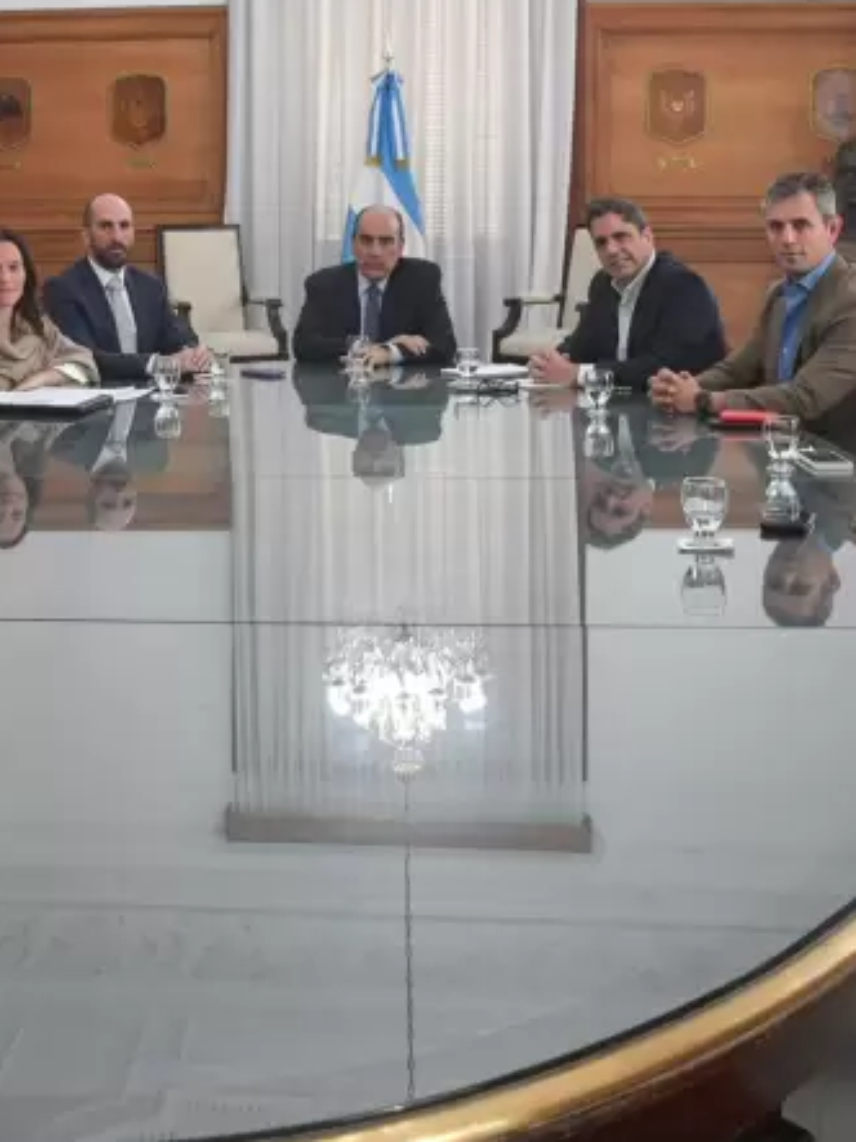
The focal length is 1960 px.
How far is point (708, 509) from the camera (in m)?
3.207
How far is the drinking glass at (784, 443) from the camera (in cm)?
399.2
